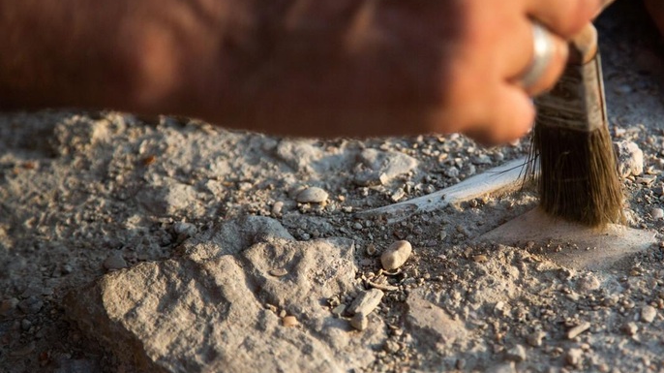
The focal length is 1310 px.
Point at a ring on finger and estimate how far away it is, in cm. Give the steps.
Pixel: (538, 57)
Endpoints: (528, 92), (546, 29)
Size in pixels = √((546 - 528)² + (92 - 29)²) = 66 px
True size ≈ 1.9 cm
Depth = focal length · true size / size in pixels = 1310 · 1.9 / 66 = 37.7 cm
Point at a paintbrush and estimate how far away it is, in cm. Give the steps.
Pixel: (578, 142)
Endpoints: (574, 38), (582, 224)
Size in pixels = √((582 - 574)² + (224 - 38)²) = 186 px
True size ≈ 6.6 cm
Depth = focal length · true size / size in pixels = 1310 · 6.6 / 186 = 46.5 cm
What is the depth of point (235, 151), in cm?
54.4
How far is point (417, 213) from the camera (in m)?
0.492
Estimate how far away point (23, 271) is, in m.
0.492
